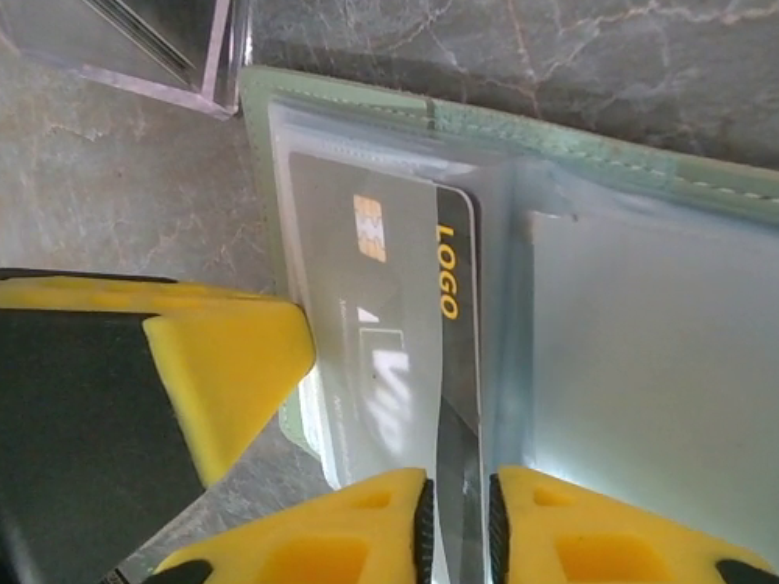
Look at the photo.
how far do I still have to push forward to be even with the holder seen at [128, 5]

approximately 6.7 cm

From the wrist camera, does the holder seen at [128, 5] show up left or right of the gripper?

left

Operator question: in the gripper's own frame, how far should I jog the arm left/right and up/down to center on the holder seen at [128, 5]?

6.9 cm to the left, then 6.6 cm up

